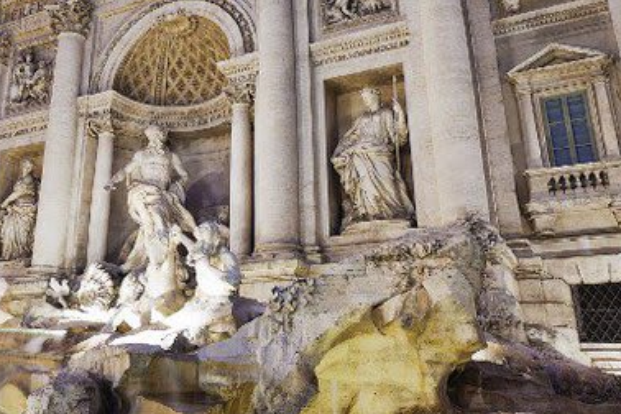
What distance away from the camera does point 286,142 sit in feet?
43.5

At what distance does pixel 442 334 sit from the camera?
6.22 meters

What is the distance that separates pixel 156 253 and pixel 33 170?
7733 mm

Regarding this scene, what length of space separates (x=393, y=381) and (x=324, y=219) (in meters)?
6.73

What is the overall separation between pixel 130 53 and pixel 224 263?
9.05 m

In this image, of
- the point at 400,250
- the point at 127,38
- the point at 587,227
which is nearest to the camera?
the point at 400,250

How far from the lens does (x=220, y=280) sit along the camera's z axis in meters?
9.84

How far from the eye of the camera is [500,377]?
7.74m

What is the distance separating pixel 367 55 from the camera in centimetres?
1363

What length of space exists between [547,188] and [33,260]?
39.2 feet

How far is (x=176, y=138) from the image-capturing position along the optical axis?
16.8m

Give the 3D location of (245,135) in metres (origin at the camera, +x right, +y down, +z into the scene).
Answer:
(-1.52, -1.67, 13.99)

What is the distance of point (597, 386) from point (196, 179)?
36.0 ft

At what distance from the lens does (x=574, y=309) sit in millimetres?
11021

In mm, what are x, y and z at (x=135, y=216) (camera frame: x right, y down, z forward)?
(-3955, 200, 13488)

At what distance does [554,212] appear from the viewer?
37.5ft

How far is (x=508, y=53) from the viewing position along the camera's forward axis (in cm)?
1289

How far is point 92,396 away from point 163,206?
7649mm

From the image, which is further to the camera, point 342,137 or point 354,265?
point 342,137

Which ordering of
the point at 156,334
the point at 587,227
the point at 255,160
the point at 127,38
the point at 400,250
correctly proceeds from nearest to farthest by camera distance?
the point at 400,250 < the point at 156,334 < the point at 587,227 < the point at 255,160 < the point at 127,38

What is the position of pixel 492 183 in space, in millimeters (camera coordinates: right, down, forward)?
(3578, -475, 12027)

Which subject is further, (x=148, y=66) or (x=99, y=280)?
(x=148, y=66)

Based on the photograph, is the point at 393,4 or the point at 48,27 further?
the point at 48,27
